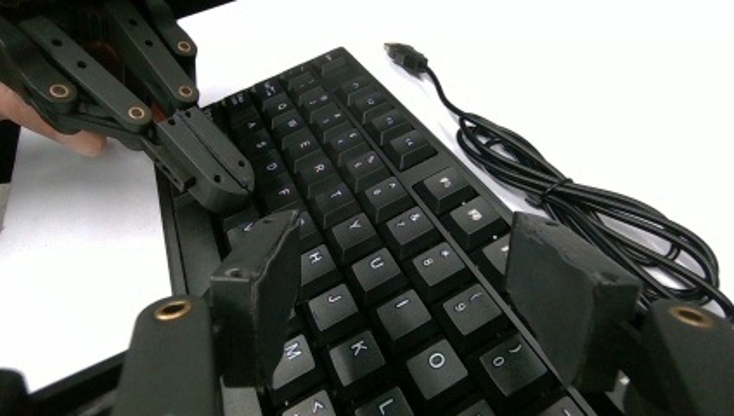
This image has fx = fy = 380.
The camera's distance to the point at (682, 267) comes out to 0.127 meters.
The camera's distance to the point at (509, 141) comes out to 0.173 meters.
The camera's distance to the point at (518, 208) comes out to 0.163 meters.
The camera's distance to the point at (466, 129) comes out to 0.184 meters.
The camera's distance to the point at (641, 236) comes out to 0.144 meters.
The camera's distance to the point at (42, 286) comes out to 0.177 meters.
A straight line from the point at (42, 286) to the point at (518, 208) would be 0.223 meters long.
The camera is separated from the point at (459, 363) by 0.108 meters.
